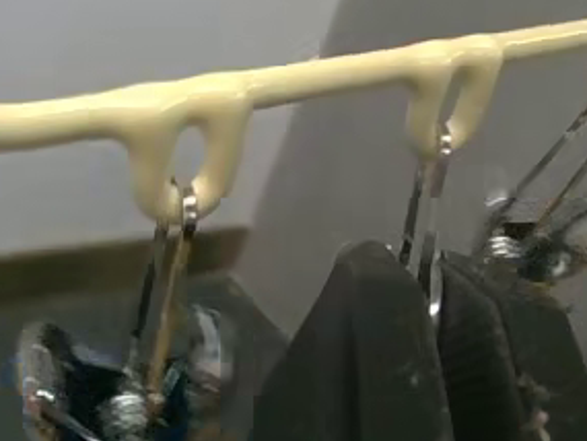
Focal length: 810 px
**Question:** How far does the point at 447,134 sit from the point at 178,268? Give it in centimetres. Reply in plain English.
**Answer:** The 3D distance between the point at 178,268 and the point at 447,134 comes to 4.4 cm.

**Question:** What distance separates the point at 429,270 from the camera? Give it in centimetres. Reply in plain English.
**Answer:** The depth of the point at 429,270 is 10.0 cm.

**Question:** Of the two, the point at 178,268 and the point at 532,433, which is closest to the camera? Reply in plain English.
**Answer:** Between the point at 178,268 and the point at 532,433, the one more in the foreground is the point at 532,433.

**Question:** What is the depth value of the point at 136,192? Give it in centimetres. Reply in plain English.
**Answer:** From the viewpoint of this photo, the point at 136,192 is 10.0 cm away.

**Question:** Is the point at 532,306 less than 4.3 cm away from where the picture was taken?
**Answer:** No.

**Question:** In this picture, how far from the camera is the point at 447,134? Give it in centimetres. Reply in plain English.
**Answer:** In camera coordinates, the point at 447,134 has a depth of 11.9 cm.

